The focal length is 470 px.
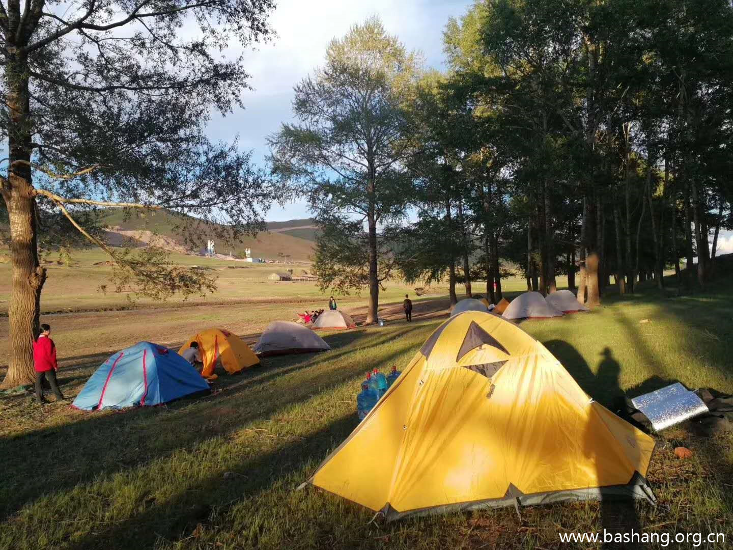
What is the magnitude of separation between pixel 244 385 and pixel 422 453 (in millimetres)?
8645

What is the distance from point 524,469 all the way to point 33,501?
17.6 ft

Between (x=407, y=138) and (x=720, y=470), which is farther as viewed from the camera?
(x=407, y=138)

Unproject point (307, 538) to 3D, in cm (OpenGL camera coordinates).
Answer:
(-52, -234, -416)

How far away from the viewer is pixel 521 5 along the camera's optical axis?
19891 mm

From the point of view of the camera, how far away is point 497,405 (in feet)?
16.8

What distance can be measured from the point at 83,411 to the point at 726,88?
2878cm

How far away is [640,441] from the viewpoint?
5.22 m

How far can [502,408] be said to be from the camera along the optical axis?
5.11 metres

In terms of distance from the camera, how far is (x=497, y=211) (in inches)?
1052

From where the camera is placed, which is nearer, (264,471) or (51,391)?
(264,471)

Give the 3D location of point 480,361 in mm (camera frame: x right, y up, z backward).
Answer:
(1283, -969, -5254)

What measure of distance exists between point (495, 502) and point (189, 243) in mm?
11711

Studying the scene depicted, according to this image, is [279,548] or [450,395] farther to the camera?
[450,395]

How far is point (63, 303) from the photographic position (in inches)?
1897

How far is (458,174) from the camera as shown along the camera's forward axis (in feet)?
88.2

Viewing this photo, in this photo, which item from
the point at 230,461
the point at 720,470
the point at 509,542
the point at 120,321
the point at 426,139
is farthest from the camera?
the point at 120,321

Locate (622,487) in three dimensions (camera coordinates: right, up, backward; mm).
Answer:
(2532, -2094, -4621)

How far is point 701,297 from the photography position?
67.7ft

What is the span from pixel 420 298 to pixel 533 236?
22.3 m

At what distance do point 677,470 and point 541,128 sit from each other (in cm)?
2154

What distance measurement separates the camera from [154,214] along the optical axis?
12.9m

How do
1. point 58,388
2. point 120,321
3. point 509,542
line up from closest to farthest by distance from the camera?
point 509,542
point 58,388
point 120,321
